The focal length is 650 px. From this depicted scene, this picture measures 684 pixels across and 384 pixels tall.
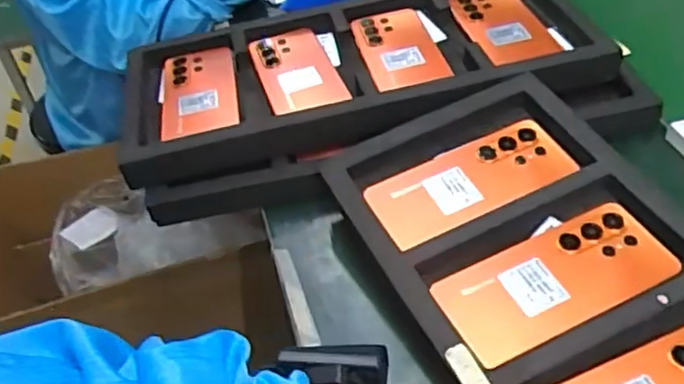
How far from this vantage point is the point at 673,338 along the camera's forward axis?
43.1 centimetres

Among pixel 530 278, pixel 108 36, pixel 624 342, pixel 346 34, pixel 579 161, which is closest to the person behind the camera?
pixel 624 342

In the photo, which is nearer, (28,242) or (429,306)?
(429,306)

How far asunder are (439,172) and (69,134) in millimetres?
876

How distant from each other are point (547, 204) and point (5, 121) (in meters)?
1.917

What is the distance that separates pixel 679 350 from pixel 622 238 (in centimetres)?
9.6

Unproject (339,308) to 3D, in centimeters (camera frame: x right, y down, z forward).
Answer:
(-0.2, 9.3, 51.9)

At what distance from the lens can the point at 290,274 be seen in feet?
1.818

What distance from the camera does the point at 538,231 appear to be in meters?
0.513

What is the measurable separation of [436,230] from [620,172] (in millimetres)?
159

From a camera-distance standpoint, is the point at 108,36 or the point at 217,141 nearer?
the point at 217,141

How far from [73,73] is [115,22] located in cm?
24.9

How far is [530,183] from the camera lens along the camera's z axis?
530mm

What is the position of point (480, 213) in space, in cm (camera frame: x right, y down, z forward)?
(10.9, 1.7, 51.4)

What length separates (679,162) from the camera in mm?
582

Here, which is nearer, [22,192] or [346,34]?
[346,34]

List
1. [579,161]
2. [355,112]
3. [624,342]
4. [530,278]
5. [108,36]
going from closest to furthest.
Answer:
1. [624,342]
2. [530,278]
3. [579,161]
4. [355,112]
5. [108,36]

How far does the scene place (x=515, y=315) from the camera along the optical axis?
461mm

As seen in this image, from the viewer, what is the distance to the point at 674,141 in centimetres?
59.5

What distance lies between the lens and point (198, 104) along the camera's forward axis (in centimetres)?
66.6

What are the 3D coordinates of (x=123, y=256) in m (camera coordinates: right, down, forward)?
(-0.340, 0.100, 1.015)

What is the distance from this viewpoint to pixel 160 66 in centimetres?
74.3

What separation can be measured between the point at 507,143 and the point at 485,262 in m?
0.126
